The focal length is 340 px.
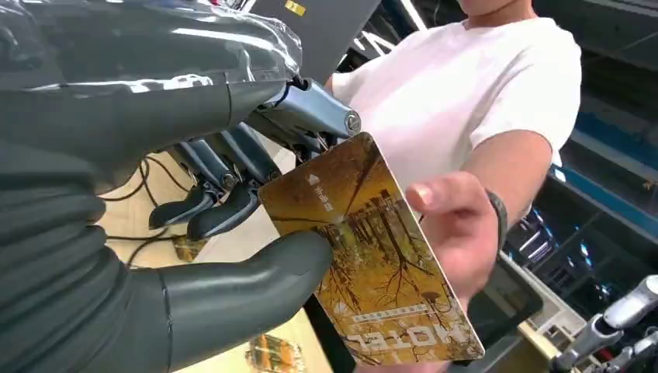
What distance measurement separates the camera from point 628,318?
144.8cm

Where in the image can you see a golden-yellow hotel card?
(372, 256)

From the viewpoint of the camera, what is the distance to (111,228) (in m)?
0.403

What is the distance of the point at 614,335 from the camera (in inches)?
56.92
